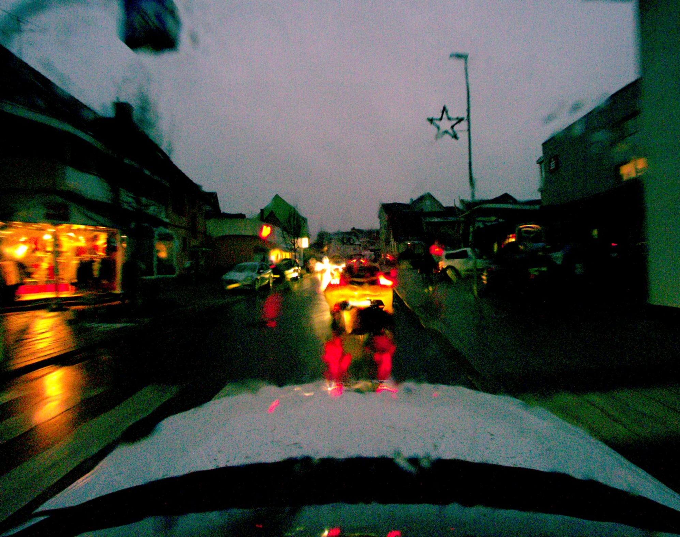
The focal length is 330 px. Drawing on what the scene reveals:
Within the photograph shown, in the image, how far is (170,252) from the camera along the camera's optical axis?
18.9 meters

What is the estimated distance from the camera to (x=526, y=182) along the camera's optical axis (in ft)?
34.2

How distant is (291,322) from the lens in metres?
7.82

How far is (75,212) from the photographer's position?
12.0 metres

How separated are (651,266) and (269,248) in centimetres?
3038

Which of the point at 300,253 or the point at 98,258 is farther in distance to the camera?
the point at 300,253

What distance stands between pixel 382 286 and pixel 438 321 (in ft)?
4.88

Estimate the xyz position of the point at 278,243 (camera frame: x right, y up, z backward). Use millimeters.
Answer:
(-6365, 2634, -34789)

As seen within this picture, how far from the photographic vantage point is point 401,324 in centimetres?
739

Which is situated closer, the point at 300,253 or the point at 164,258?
the point at 164,258

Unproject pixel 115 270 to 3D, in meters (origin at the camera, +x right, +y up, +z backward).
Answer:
(-8.88, -0.07, -13.58)

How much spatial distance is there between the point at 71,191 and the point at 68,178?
1.64 ft

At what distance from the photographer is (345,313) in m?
7.73

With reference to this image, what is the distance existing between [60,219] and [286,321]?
9514 mm

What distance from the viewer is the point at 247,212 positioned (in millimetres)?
27772

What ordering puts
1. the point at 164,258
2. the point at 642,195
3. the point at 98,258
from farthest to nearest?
the point at 164,258 > the point at 98,258 > the point at 642,195

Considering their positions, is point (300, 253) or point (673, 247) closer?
point (673, 247)

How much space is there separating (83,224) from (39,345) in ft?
23.5

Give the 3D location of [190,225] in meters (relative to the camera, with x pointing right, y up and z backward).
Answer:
(-10.75, 3.11, -24.28)

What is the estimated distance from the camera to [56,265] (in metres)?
11.8

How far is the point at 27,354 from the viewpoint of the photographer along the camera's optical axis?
6.00m

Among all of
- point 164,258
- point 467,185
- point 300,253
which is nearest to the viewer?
point 467,185

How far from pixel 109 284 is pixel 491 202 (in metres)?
23.7
